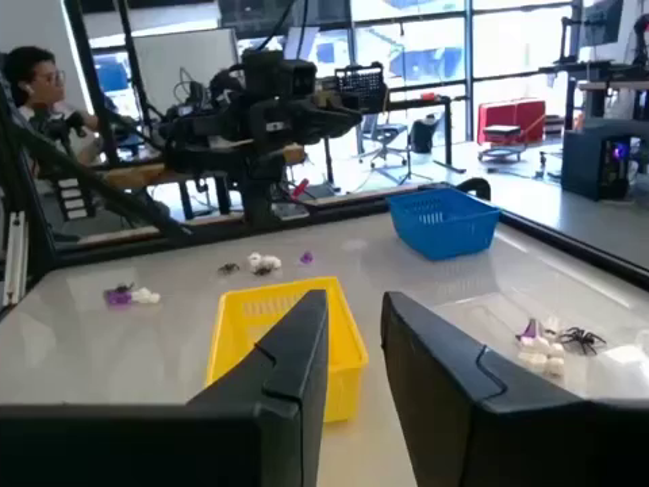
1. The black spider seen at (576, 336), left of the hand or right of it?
right
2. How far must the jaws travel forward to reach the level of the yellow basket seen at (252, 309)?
0.278 meters
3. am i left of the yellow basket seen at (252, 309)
no
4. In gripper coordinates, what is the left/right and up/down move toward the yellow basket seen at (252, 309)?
left 0.081 meters, down 0.154 meters
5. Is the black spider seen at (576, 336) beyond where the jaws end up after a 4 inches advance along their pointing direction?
yes
